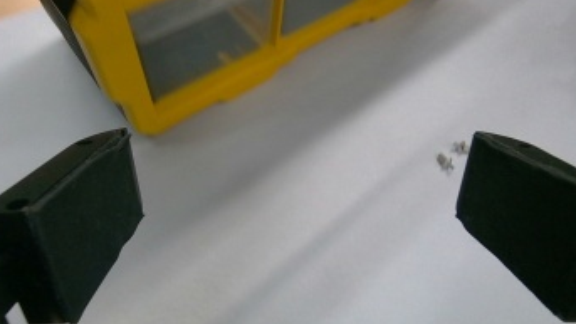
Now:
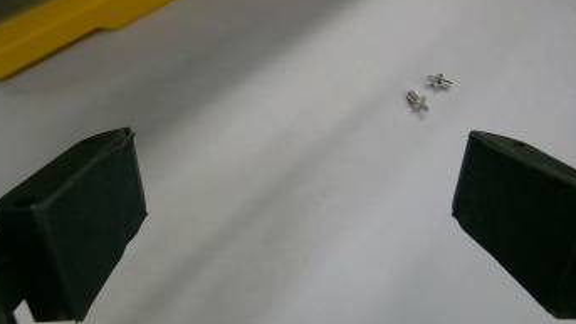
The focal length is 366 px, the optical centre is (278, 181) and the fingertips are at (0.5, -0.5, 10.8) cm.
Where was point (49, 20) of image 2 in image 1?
[196, 95]
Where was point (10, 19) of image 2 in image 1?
[173, 94]
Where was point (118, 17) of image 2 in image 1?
[231, 92]
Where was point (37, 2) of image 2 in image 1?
[190, 82]
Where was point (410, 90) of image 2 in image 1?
[440, 152]
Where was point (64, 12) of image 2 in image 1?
[205, 89]
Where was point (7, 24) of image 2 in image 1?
[170, 97]
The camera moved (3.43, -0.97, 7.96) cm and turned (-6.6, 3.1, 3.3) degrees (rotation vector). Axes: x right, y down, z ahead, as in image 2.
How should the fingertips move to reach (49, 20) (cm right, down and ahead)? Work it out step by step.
In image 1: (196, 95)
Lens distortion: small
With the camera's turn undone = (196, 95) rotated by (6.6, -3.1, -3.3) degrees = (165, 53)
Parallax in x = 165 - 49 = 116 px
Pixels from centre = 165 - 278 = -113 px
Depth = (focal length × move right - pixels from centre × move ahead) / parallax = (366 × 3.43 - (-113) × 7.96) / 116 = (1255.38 - (-899.48)) / 116 = 2154.86 / 116 = 18.6 cm
Right of the camera ≈ -11.8 cm
Down from the camera ≈ -8.3 cm
Offset = (right, down, depth) - fingertips = (-11.8, -8.3, 18.6) - (0.5, -0.5, 10.8) = (-12.3, -7.8, 7.8) cm
Between the fingers? no
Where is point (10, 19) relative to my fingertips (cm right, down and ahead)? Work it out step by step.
In image 1: (173, 94)
Lens distortion: small
With the camera's turn undone = (173, 94) rotated by (6.6, -3.1, -3.3) degrees = (141, 53)
Parallax in x = 141 - 10 = 131 px
Pixels from centre = 141 - 278 = -137 px
Depth = (focal length × move right - pixels from centre × move ahead) / parallax = (366 × 3.43 - (-137) × 7.96) / 131 = (1255.38 - (-1090.52)) / 131 = 2345.9 / 131 = 17.9 cm
Right of the camera ≈ -13.3 cm
Down from the camera ≈ -8.0 cm
Offset = (right, down, depth) - fingertips = (-13.3, -8.0, 17.9) - (0.5, -0.5, 10.8) = (-13.8, -7.5, 7.1) cm
Between the fingers? no
